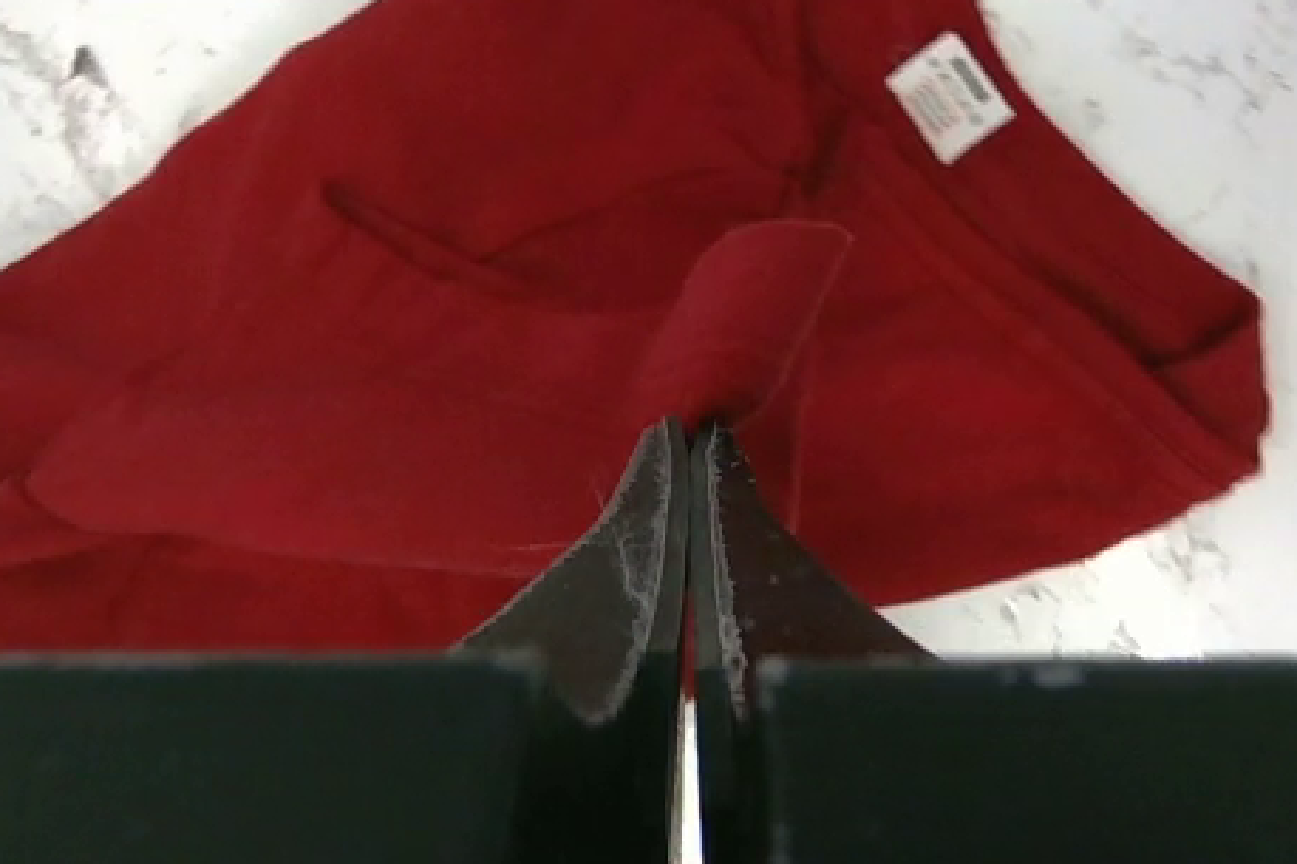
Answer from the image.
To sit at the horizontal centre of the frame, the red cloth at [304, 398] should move right.
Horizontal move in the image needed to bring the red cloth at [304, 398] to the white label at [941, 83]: right.
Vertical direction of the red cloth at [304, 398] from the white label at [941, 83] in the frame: down
